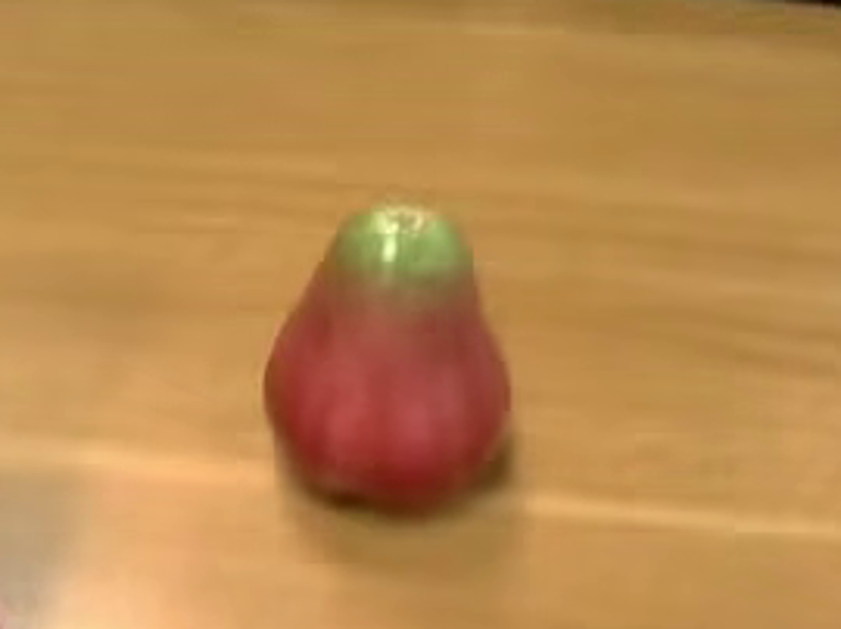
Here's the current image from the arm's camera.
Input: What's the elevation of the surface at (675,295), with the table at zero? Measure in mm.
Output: 0 millimeters
